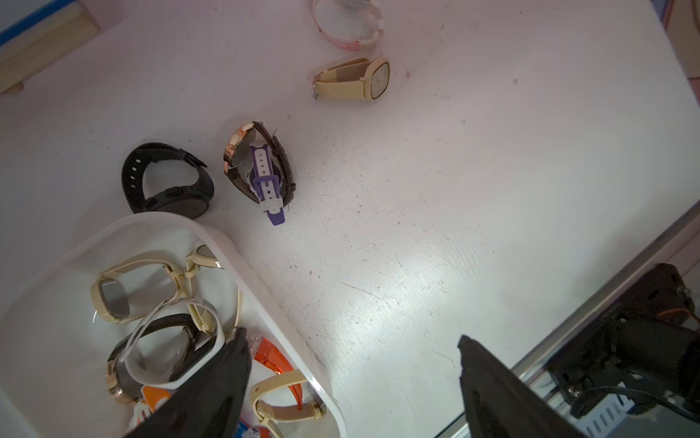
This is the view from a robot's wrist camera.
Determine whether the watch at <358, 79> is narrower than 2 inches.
Yes.

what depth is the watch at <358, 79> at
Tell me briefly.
Its depth is about 9.4 inches.

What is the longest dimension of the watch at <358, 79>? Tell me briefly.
It's 2.9 inches long.

